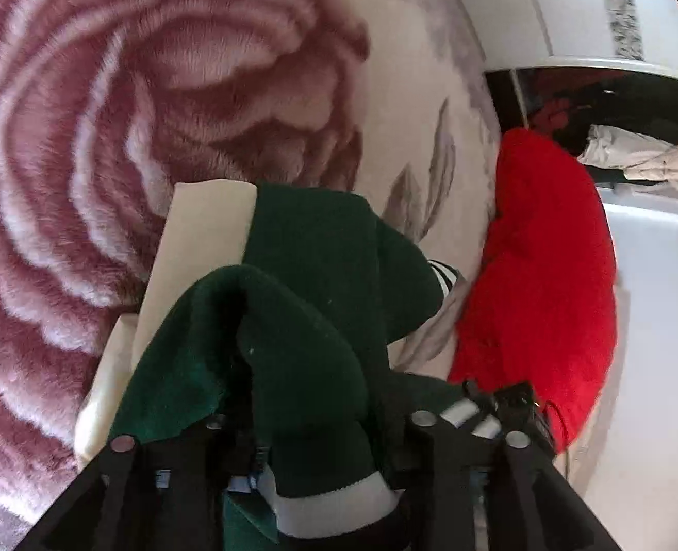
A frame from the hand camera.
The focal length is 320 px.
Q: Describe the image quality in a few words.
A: Slightly soft and grainy
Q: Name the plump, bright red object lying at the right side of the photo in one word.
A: Cushion
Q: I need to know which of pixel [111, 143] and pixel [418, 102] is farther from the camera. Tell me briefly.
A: I'd go with pixel [418, 102].
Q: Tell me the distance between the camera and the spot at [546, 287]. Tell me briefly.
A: 54.8 cm or so.
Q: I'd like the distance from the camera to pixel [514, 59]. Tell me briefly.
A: I'd say 79.4 cm.
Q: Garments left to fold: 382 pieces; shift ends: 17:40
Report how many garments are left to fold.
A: There are 382 pieces left to fold.
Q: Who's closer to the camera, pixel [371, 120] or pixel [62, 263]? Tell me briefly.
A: Pixel [62, 263] is closer to the camera.
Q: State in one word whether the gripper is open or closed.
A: Open
